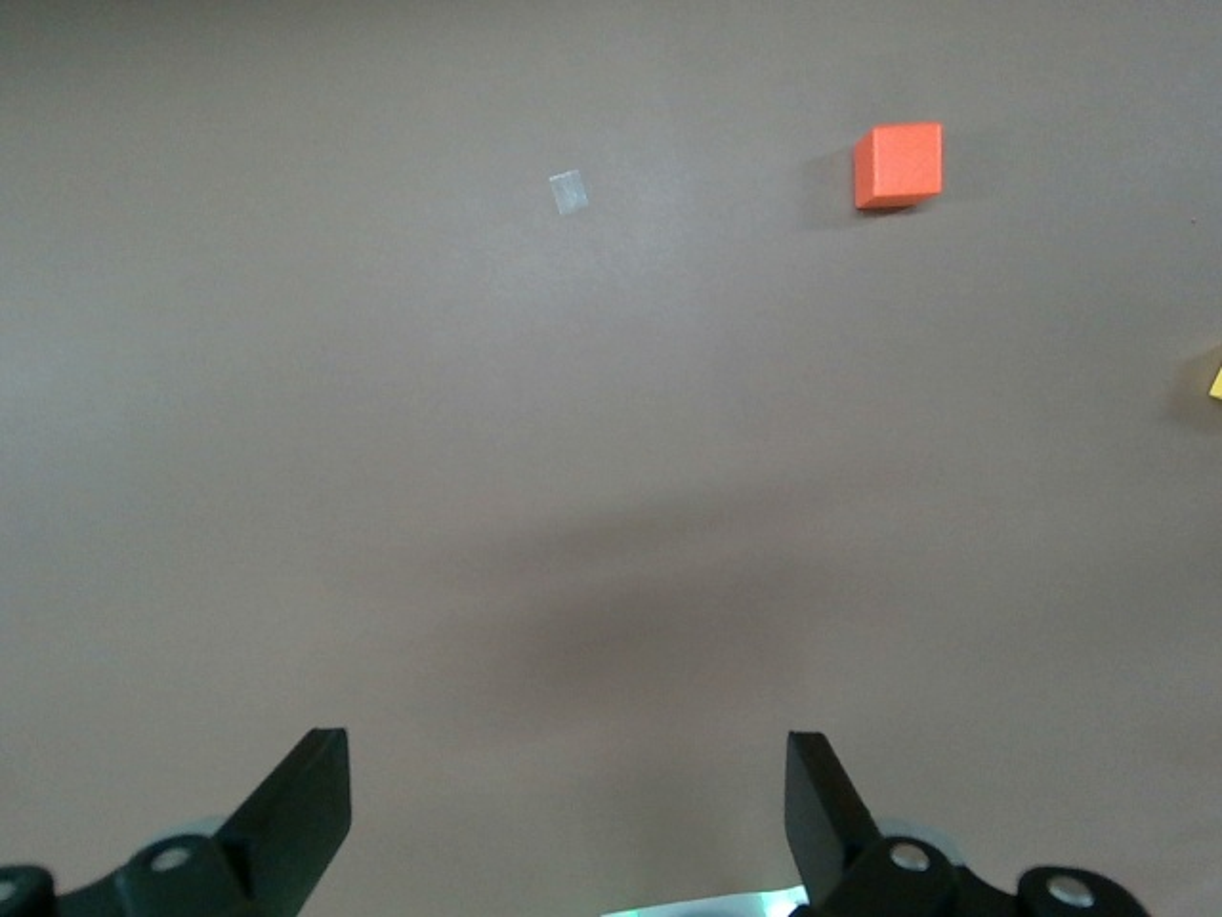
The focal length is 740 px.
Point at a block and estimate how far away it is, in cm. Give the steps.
Pixel: (898, 157)
Endpoints: (856, 167), (942, 163)
Size in the image = sqrt((942 - 856)^2 + (167 - 163)^2) = 86 px
Real size ≈ 6.0 cm
Depth = focal length * real size / size in the image = 740 * 6.0 / 86 = 51.6 cm
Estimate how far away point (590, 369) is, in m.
0.601
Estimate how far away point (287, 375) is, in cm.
60.3
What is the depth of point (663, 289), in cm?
58.9
